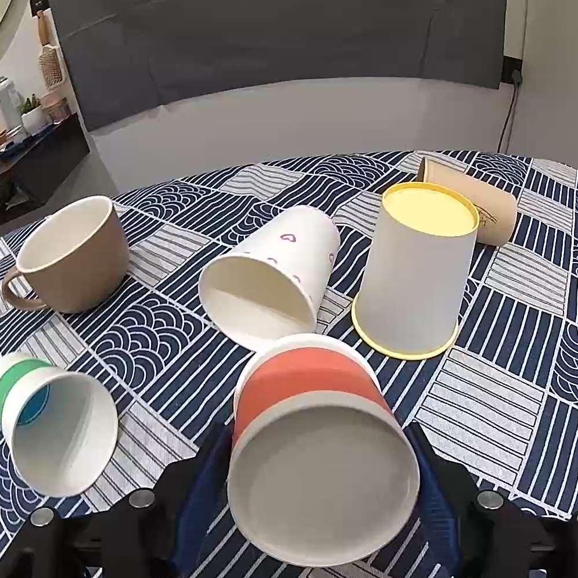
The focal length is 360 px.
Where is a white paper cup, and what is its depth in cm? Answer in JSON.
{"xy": [261, 293], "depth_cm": 21.8}
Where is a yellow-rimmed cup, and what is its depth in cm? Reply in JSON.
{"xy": [406, 304], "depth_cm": 19.7}
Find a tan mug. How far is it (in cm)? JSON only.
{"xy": [74, 259], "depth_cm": 21.6}
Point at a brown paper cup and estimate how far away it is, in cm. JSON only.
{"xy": [496, 207], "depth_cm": 25.4}
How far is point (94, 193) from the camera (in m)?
0.877
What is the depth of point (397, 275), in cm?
18.6
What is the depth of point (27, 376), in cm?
15.0
